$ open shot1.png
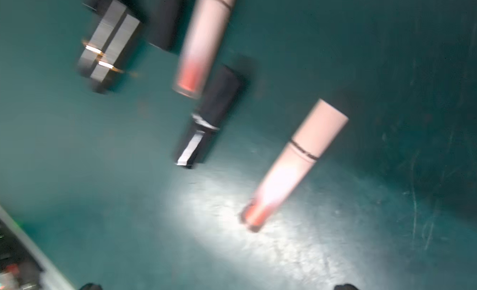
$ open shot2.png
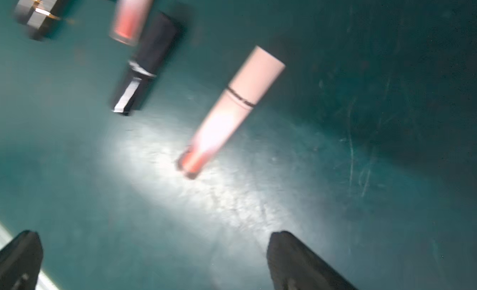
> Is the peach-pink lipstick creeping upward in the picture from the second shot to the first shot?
no
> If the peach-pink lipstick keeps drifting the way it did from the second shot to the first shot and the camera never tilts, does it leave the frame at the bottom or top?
bottom
